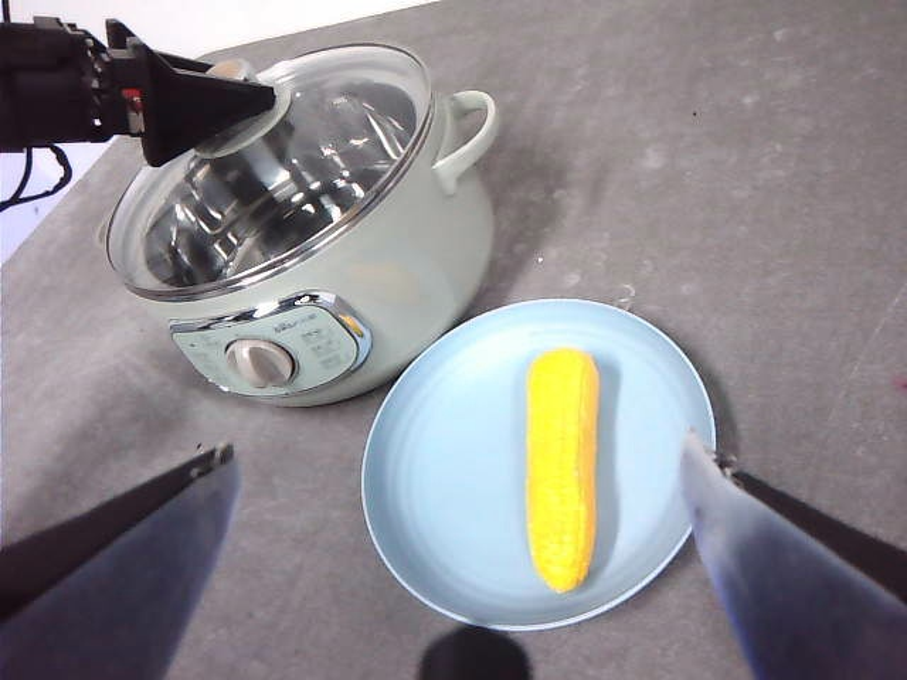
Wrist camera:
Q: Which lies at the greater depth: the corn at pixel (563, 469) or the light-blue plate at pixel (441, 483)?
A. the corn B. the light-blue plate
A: B
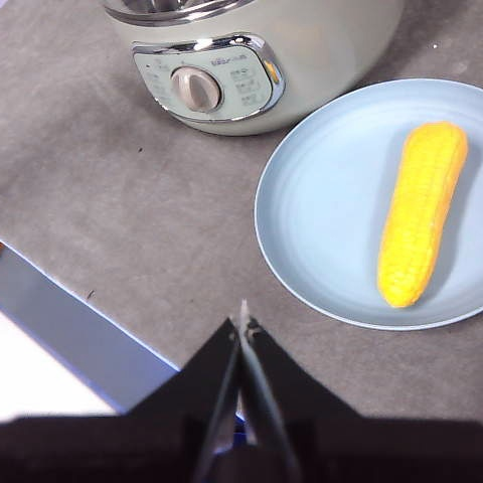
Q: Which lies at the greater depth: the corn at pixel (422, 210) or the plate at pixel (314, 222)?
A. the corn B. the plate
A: B
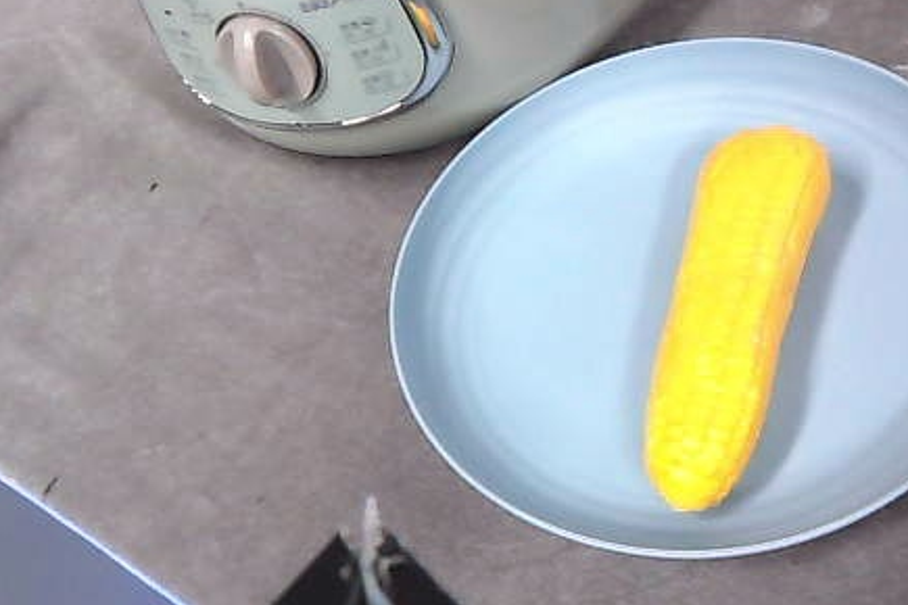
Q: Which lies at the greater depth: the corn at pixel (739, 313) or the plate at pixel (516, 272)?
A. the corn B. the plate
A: B
